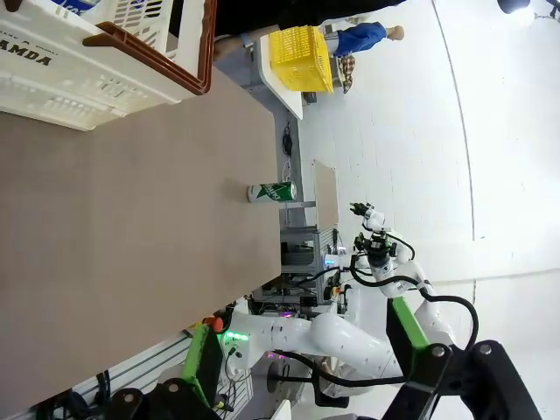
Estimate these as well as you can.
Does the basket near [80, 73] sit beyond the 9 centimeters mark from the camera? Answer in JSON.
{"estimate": true}
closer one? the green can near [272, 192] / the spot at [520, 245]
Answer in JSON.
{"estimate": "green can near [272, 192]"}
